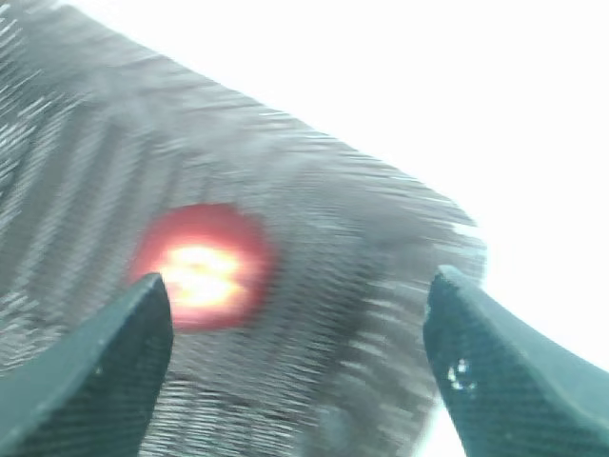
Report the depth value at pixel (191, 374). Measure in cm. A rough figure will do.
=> Pixel (191, 374) sits about 24 cm away.
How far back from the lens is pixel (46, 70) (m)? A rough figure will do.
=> Roughly 0.20 m from the viewpoint.
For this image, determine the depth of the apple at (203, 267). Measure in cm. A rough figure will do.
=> Approximately 21 cm.
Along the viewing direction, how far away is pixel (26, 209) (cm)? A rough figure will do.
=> About 23 cm from the camera.
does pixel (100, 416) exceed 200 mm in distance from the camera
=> No
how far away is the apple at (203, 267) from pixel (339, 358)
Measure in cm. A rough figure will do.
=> Close to 9 cm.
